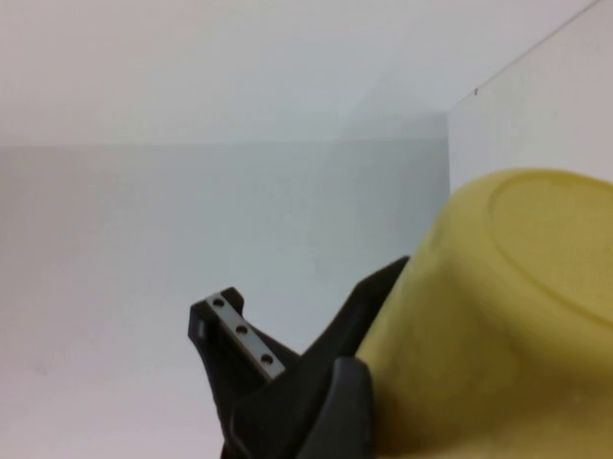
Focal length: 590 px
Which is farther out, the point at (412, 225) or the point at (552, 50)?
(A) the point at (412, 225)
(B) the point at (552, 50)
A

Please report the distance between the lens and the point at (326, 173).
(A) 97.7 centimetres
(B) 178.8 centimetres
A

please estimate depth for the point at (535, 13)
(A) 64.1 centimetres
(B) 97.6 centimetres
A

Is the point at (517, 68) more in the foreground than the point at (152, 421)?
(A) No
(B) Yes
B

